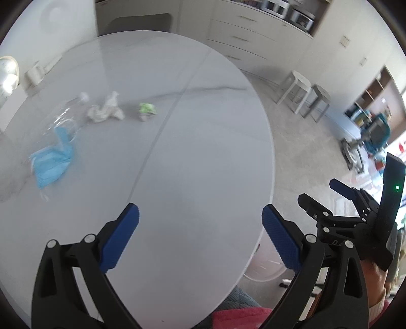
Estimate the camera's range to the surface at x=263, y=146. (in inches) That's 12.5 inches.
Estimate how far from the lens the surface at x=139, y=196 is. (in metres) About 0.235 metres.
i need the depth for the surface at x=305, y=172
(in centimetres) Roughly 125.0 centimetres.
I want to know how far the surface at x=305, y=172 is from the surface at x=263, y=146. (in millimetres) Somewhere around 1280 millimetres.
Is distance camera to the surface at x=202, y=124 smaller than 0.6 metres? Yes.
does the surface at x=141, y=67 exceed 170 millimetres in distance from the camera Yes.
